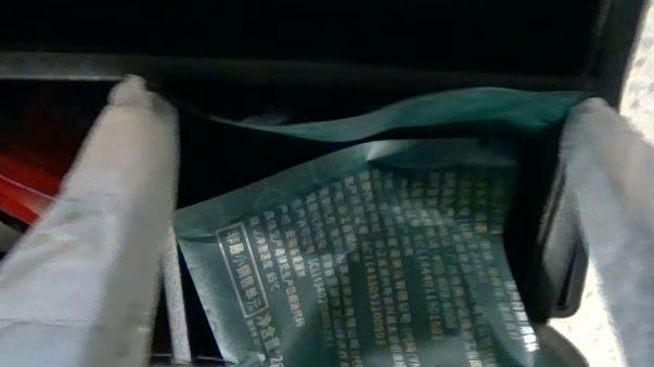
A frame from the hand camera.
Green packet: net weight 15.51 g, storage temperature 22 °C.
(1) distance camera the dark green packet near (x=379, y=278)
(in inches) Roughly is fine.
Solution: 6
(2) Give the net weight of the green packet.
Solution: The green packet's net weight is 15.51 g.
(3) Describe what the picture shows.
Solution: Two pale gripper fingers reach around a green packet covered in pale Chinese text, in a dark space with something red at the left edge.
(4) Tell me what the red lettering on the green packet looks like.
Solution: The lettering is pale, not red.
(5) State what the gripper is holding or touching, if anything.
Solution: The gripper's fingers are on either side of a green packet, but it isn't clear whether they are touching it.
